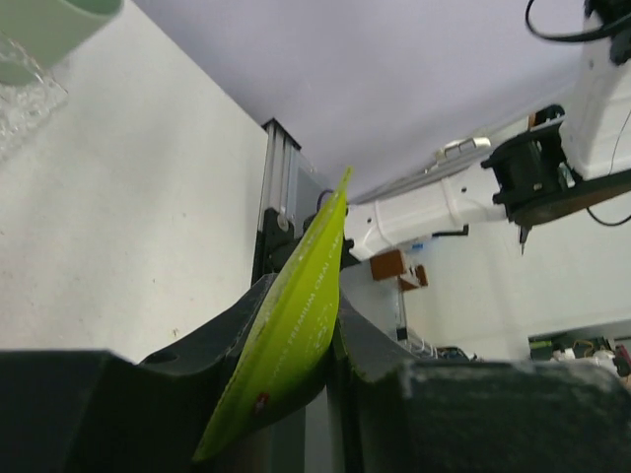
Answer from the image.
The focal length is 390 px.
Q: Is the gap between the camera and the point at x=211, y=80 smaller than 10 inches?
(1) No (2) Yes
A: (1) No
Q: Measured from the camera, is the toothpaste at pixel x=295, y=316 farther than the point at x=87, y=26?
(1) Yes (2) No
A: (2) No
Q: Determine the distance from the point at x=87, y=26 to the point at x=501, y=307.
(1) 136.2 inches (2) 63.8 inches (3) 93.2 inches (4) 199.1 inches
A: (3) 93.2 inches
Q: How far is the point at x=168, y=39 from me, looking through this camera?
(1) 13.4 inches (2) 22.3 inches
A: (2) 22.3 inches
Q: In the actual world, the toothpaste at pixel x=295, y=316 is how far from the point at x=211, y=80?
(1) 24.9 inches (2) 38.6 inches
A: (1) 24.9 inches
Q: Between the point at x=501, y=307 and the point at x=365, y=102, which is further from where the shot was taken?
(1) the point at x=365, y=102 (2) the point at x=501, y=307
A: (2) the point at x=501, y=307
